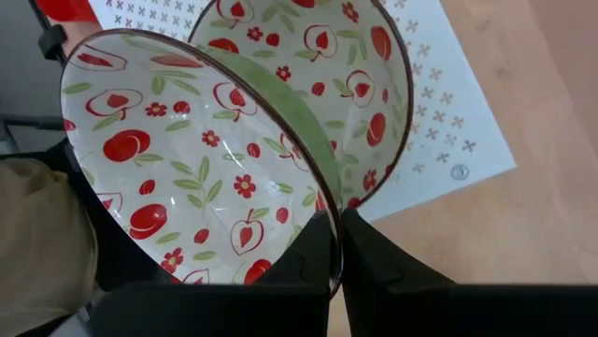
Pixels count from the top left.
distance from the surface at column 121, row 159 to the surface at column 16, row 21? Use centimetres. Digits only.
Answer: 238.2
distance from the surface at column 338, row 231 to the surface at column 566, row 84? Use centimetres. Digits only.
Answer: 32.1
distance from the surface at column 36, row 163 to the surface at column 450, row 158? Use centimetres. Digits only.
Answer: 103.0
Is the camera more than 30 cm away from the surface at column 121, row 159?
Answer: no
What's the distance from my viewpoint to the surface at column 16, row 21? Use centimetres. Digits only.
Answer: 173.5
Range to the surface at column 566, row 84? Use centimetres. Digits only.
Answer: 28.1
